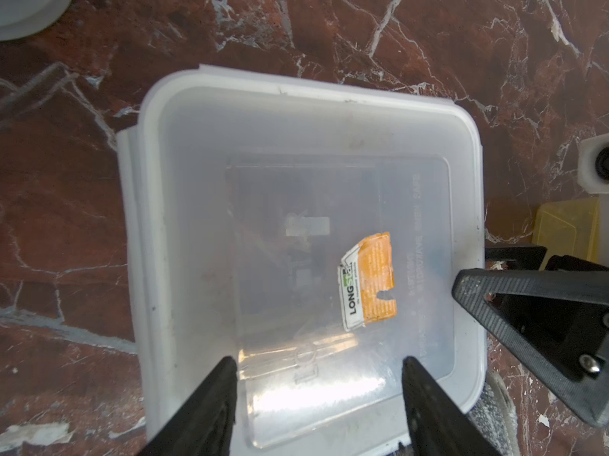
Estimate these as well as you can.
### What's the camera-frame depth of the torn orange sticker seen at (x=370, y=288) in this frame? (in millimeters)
142

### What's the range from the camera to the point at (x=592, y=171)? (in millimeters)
145

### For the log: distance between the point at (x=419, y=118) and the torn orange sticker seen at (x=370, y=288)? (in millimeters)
93

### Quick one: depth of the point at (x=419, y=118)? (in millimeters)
138

